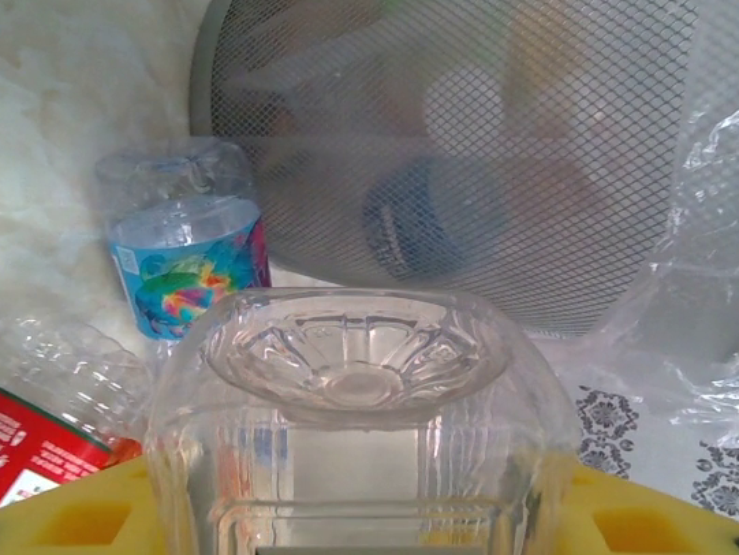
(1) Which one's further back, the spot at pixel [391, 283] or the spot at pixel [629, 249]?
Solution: spot at pixel [391, 283]
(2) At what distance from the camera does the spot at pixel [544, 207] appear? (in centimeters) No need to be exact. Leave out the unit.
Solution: 21
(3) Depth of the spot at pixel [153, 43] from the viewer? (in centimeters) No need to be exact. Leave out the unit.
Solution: 27
